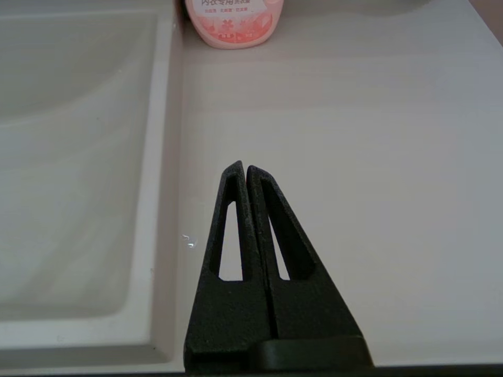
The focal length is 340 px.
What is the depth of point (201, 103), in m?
0.292
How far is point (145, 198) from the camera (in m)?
0.178
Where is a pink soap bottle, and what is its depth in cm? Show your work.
Location: (230, 21)
Opposite edges: (193, 24), (276, 24)
Apparent size = 276 - 193 = 83 px
Actual size: about 7.4 cm
Distance = focal length * actual size / apparent size = 340 * 7.4 / 83 = 30.3 cm
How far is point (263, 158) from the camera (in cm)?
26.0
